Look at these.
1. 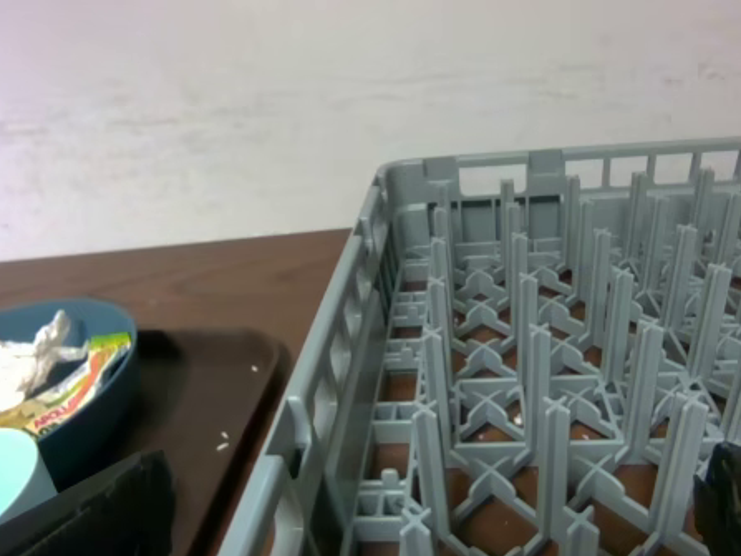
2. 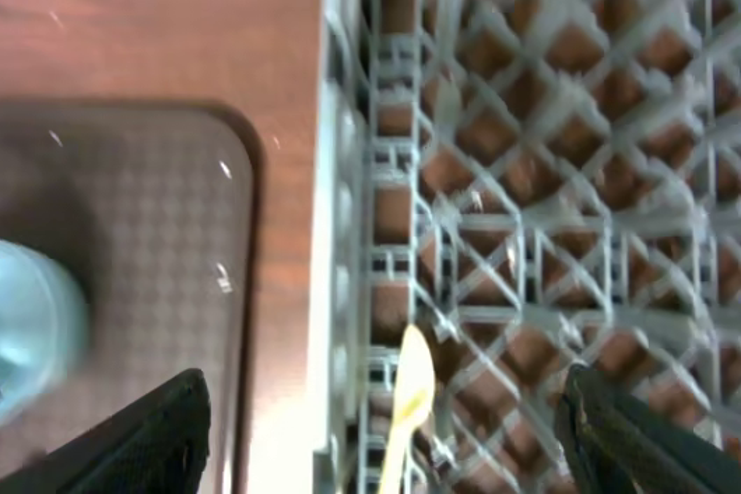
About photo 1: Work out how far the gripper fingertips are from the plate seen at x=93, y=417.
29.4 cm, roughly.
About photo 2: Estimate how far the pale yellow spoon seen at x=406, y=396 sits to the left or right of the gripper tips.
Close to 1.7 cm right.
